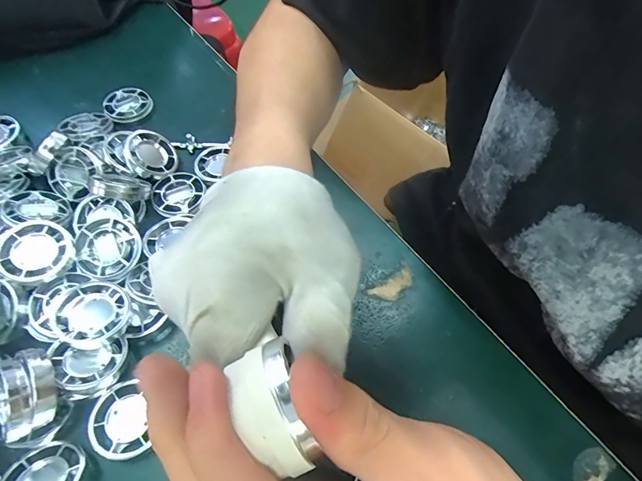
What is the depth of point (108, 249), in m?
0.237
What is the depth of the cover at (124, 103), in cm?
34.1
